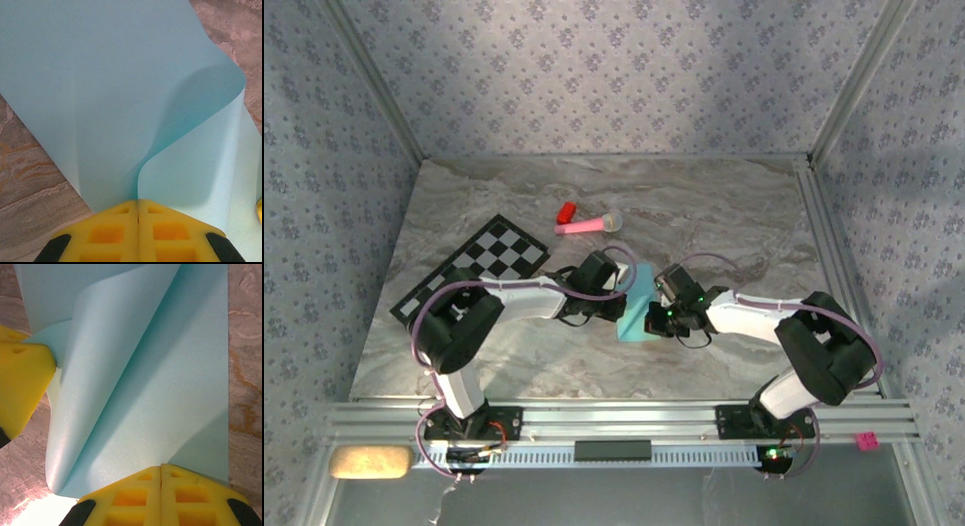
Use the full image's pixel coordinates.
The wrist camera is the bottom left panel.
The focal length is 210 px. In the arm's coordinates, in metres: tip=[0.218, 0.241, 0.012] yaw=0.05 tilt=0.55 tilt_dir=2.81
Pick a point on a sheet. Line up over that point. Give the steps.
Sheet: at (163, 373)
Spot straight below the gripper: (162, 474)
Offset right in the picture: about 0.002 m
Offset up in the picture: about 0.046 m
Picture right, in the arm's axes = (cos(yaw), sin(yaw)) = (cos(0.05), sin(0.05)) = (0.999, 0.050)
Picture up, in the arm's axes = (-sin(yaw), cos(yaw)) = (-0.050, 0.999)
Move = offset right * picture right + offset up * picture up = 0.002 * (0.999, 0.050) + 0.046 * (-0.050, 0.999) = (0.000, 0.046) m
New position = tip + move = (0.218, 0.241) + (0.000, 0.046) = (0.218, 0.287) m
Distance to move = sqrt(0.000^2 + 0.046^2) = 0.046 m
Lined up to begin with (within 0.02 m)? 0.046 >= 0.02, so no
